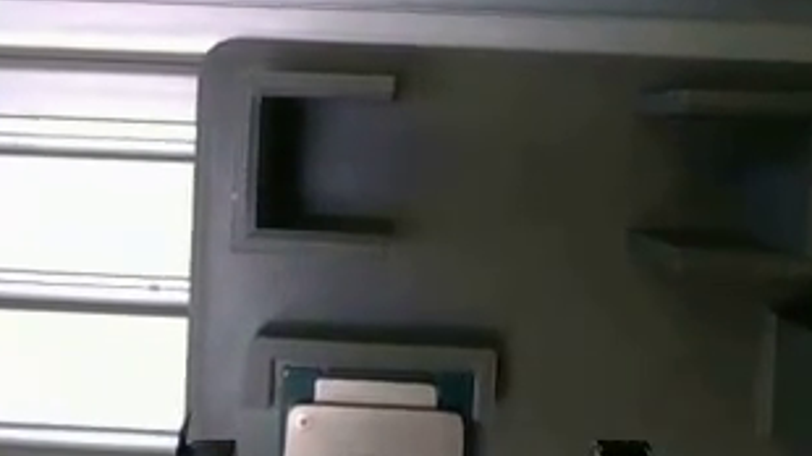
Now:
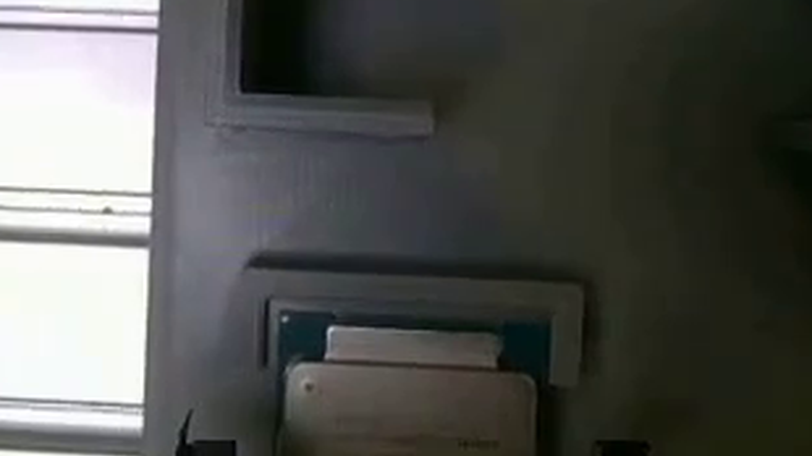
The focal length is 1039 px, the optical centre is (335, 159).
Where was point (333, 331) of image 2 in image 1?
[321, 382]
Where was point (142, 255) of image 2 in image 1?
[183, 323]
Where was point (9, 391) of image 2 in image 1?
[83, 421]
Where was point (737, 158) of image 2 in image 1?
[611, 256]
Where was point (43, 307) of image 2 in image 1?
[109, 360]
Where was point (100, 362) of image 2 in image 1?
[152, 398]
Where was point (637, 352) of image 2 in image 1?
[539, 394]
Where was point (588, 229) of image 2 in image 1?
[504, 306]
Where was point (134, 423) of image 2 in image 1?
[175, 444]
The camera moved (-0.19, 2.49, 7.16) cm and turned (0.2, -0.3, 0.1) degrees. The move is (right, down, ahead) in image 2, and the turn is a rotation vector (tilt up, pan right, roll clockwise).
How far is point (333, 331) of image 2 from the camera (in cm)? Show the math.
Match in image 1: (321, 382)
Lens distortion: small
Corrected for the turn = (321, 382) rotated by (-0.2, 0.3, -0.1) degrees = (327, 386)
Disparity in y = 386 - 331 = 55 px
Pixels from centre = 386 - 159 = 227 px
Depth = (focal length * move down - pixels from centre * move ahead) / disparity = (1039 * 2.49 - 227 * 7.16) / 55 = (2587.11 - 1625.32) / 55 = 961.79 / 55 = 17.5 cm
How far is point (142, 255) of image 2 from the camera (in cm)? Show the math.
Match in image 1: (183, 323)
Lens distortion: small
Corrected for the turn = (183, 323) rotated by (-0.2, 0.3, -0.1) degrees = (189, 327)
Disparity in y = 327 - 255 = 72 px
Pixels from centre = 327 - 159 = 168 px
Depth = (focal length * move down - pixels from centre * move ahead) / disparity = (1039 * 2.49 - 168 * 7.16) / 72 = (2587.11 - 1202.88) / 72 = 1384.23 / 72 = 19.2 cm
